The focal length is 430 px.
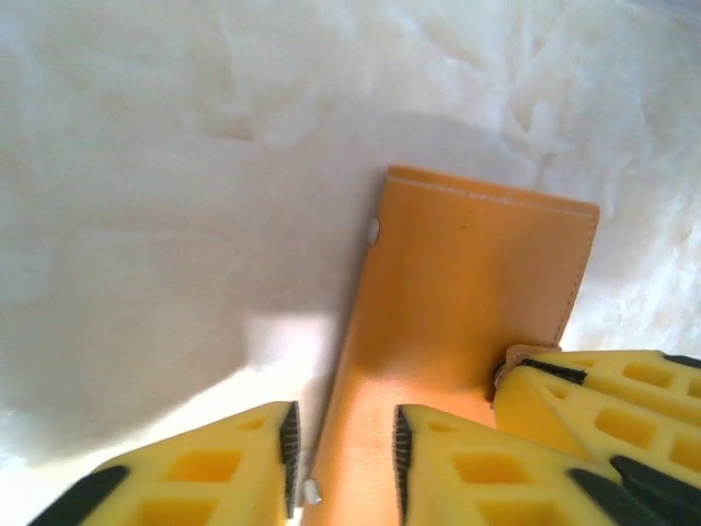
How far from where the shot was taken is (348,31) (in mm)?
89

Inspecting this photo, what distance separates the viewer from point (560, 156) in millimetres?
140

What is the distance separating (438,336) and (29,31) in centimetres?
10.0

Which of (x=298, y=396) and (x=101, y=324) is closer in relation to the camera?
(x=101, y=324)

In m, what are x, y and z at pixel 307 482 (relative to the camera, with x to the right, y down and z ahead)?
(-0.010, 0.061, 0.120)

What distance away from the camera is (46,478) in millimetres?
85

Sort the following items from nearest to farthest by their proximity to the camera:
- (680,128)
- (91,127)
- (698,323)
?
1. (91,127)
2. (680,128)
3. (698,323)

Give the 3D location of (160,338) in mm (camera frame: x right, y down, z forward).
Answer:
(-38, 15, 89)

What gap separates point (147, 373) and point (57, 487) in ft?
0.09

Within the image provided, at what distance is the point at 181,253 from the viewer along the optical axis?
8.5 centimetres

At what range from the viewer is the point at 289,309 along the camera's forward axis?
103mm

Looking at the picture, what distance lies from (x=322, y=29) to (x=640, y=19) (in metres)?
0.12

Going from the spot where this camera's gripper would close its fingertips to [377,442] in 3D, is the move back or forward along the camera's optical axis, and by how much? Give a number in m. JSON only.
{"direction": "forward", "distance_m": 0.022}

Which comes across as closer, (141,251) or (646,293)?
(141,251)

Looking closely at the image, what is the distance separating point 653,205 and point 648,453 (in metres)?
0.15

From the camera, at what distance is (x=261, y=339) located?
102mm

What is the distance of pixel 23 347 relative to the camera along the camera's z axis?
7.6cm

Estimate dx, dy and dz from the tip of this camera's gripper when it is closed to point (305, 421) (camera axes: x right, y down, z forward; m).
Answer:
(-0.011, 0.008, 0.024)

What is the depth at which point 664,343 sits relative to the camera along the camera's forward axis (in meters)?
0.25

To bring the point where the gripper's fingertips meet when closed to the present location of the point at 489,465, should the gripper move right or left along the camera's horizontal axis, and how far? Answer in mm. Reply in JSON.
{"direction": "right", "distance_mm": 23}

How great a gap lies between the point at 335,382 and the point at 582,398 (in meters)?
0.06

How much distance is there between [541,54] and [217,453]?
0.422 ft

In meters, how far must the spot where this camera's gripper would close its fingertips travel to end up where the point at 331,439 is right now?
0.02

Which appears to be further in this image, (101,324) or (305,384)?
(305,384)

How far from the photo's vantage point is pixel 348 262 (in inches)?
4.25

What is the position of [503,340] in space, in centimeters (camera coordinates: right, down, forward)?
(4.4, 2.0, 11.7)

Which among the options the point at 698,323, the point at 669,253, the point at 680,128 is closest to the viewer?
the point at 680,128
